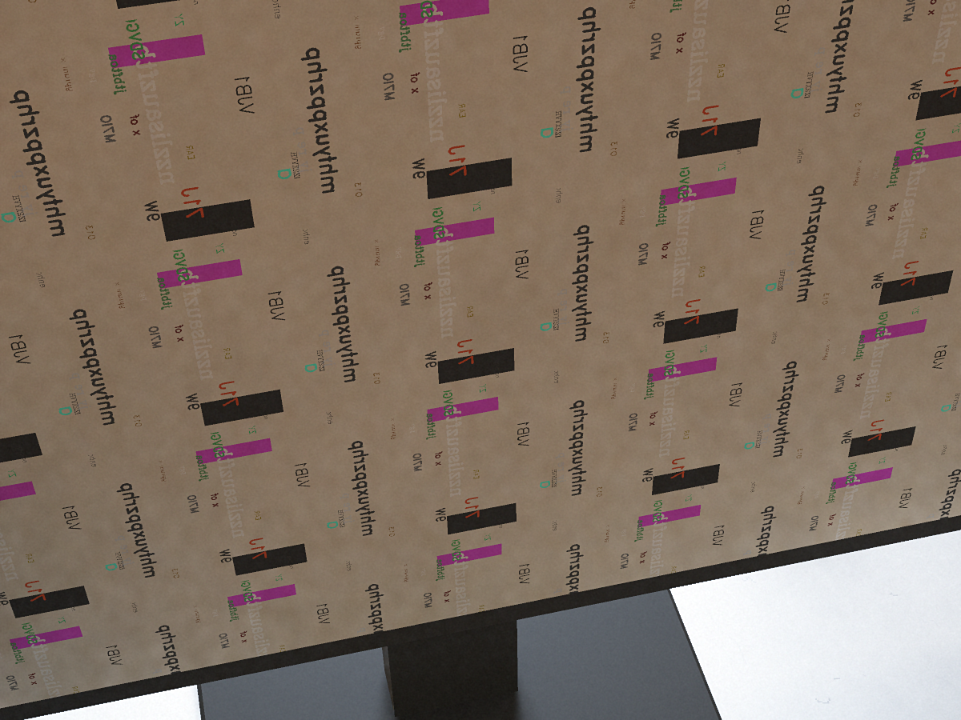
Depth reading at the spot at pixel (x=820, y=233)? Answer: The spot at pixel (x=820, y=233) sits about 54.0 centimeters away.
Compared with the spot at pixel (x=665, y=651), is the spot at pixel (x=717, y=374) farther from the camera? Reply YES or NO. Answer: NO
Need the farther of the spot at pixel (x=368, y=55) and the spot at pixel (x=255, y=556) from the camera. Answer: My answer is the spot at pixel (x=255, y=556).
